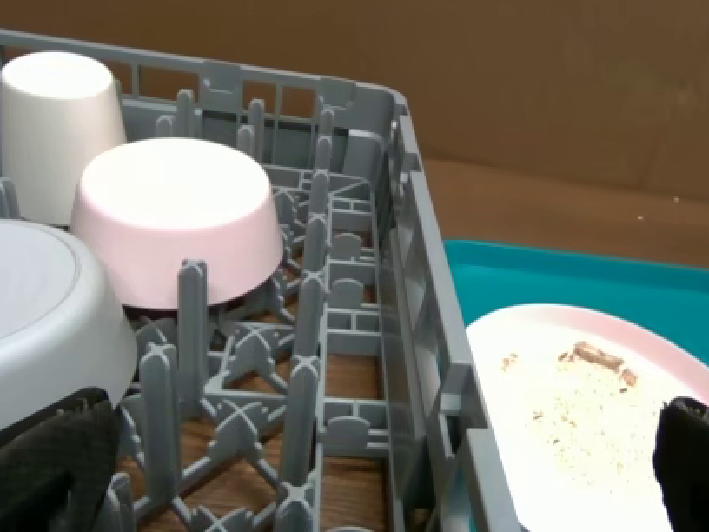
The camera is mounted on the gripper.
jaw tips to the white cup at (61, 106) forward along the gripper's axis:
22.8 centimetres
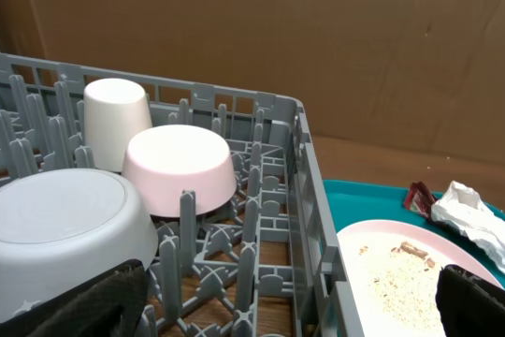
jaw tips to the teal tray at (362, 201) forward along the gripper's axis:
30.6 centimetres
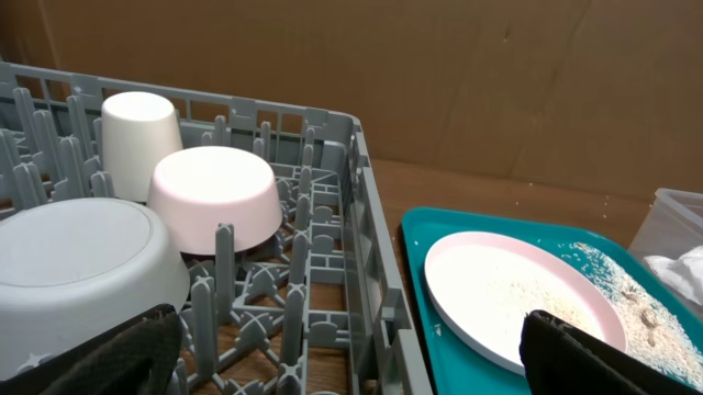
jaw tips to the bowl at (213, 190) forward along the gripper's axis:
18.3 centimetres
